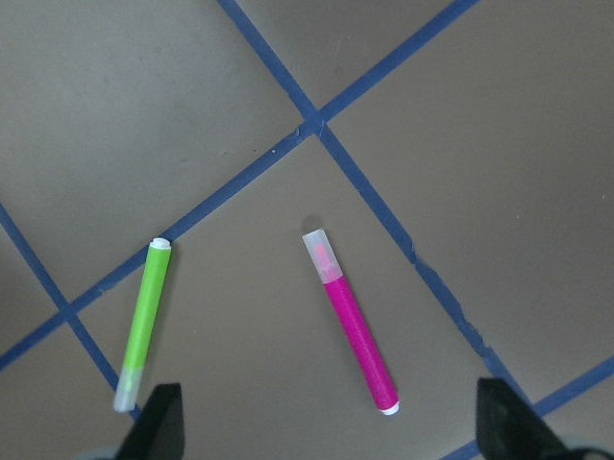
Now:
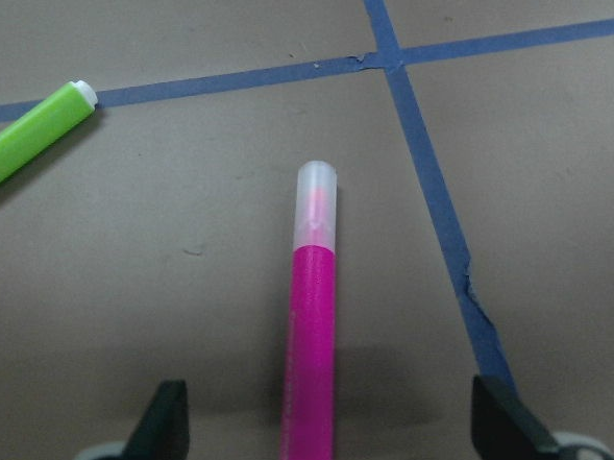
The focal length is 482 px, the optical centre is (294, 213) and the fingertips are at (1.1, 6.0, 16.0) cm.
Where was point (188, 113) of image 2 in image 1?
[220, 222]
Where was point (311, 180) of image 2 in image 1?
[312, 242]
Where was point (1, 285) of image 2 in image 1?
[199, 369]
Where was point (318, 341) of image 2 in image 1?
[358, 330]
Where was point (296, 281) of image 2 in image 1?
[334, 304]
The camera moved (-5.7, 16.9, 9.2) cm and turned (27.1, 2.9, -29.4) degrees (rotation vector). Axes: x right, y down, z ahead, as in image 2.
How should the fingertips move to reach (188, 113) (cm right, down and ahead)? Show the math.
Same point in image 1: (220, 222)
Lens distortion: small
With the camera's turn undone = (220, 222) rotated by (-27.1, -2.9, 29.4) degrees = (129, 409)
Disparity in y = 409 - 113 = 296 px
Pixels from centre = 409 - 213 = 196 px
Depth = (focal length * move down - pixels from centre * move ahead) / disparity = (482 * 16.9 - 196 * 9.2) / 296 = (8145.8 - 1803.2) / 296 = 6342.6 / 296 = 21.4 cm
Right of the camera = (x - centre x) * depth / focal length = (188 - 294) * 21.4 / 482 = -4.7 cm
Down from the camera = (y - centre y) * depth / focal length = (113 - 213) * 21.4 / 482 = -4.4 cm
From the fingertips = (right, down, depth) - fingertips = (-4.7, -4.4, 21.4) - (1.1, 6.0, 16.0) = (-5.8, -10.4, 5.4) cm
Would closing now pinch that exact spot? no
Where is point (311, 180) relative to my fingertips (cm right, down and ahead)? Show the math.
Same point in image 1: (312, 242)
Lens distortion: small
With the camera's turn undone = (312, 242) rotated by (-27.1, -2.9, 29.4) degrees = (206, 485)
Disparity in y = 485 - 180 = 305 px
Pixels from centre = 485 - 213 = 272 px
Depth = (focal length * move down - pixels from centre * move ahead) / disparity = (482 * 16.9 - 272 * 9.2) / 305 = (8145.8 - 2502.4) / 305 = 5643.4 / 305 = 18.5 cm
Right of the camera = (x - centre x) * depth / focal length = (311 - 294) * 18.5 / 482 = 0.7 cm
Down from the camera = (y - centre y) * depth / focal length = (180 - 213) * 18.5 / 482 = -1.3 cm
From the fingertips = (right, down, depth) - fingertips = (0.7, -1.3, 18.5) - (1.1, 6.0, 16.0) = (-0.4, -7.3, 2.5) cm
Would closing now pinch that exact spot? no
